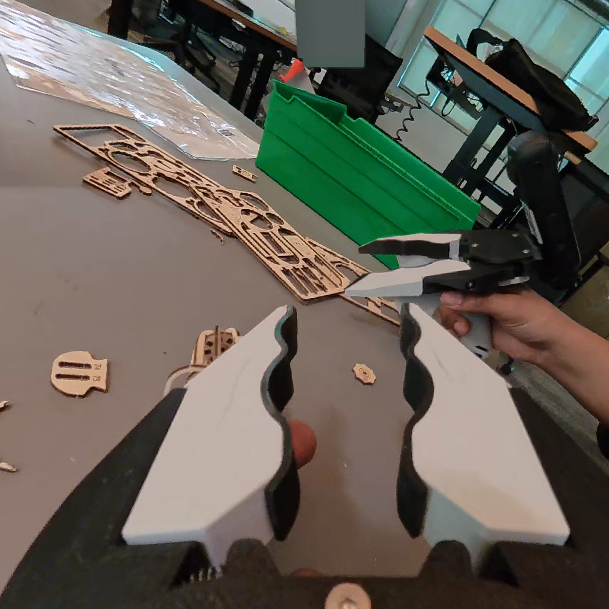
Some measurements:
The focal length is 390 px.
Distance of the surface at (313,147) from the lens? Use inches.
It's about 19.8 in away.
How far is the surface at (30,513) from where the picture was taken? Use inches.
Depth: 5.9 in.
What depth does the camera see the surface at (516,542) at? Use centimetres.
The surface at (516,542) sits about 5.5 cm away.
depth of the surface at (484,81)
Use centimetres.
Close to 145.9 cm.
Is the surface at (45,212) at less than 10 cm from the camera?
no
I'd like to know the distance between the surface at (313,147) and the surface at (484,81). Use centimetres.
Somewhere around 132.4 cm.
